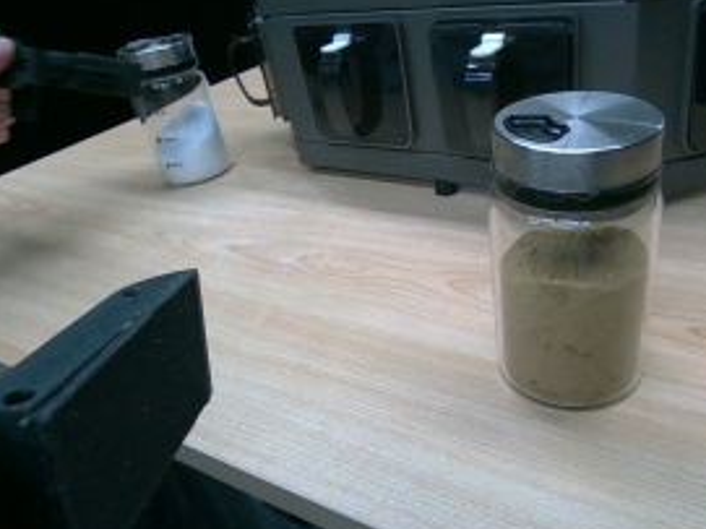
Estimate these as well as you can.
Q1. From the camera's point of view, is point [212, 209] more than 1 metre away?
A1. no

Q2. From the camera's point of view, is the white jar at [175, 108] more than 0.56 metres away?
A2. no

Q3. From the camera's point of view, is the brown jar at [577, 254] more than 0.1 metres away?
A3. yes

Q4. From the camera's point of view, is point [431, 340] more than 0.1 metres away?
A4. yes

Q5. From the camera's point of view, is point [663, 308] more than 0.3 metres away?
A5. no

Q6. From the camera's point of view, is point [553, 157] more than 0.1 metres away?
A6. yes

